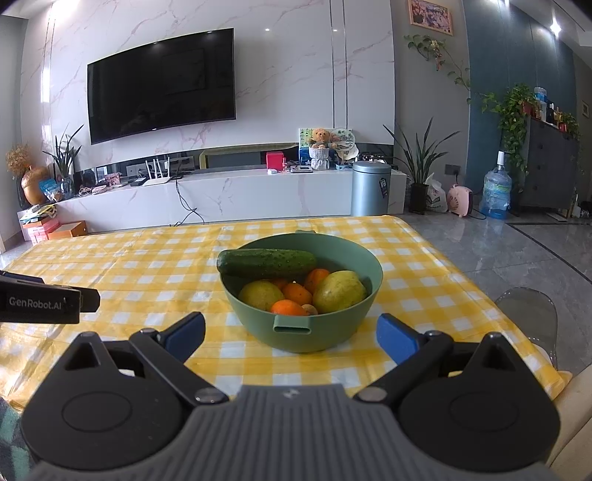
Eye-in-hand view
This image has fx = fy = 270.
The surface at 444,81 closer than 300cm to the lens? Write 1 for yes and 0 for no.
1
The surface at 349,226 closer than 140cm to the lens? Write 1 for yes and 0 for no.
1
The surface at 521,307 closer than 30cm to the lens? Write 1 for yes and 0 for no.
0
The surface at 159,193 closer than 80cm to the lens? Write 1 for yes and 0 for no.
0
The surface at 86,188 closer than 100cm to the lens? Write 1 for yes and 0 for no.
0
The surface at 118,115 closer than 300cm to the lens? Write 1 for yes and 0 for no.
1
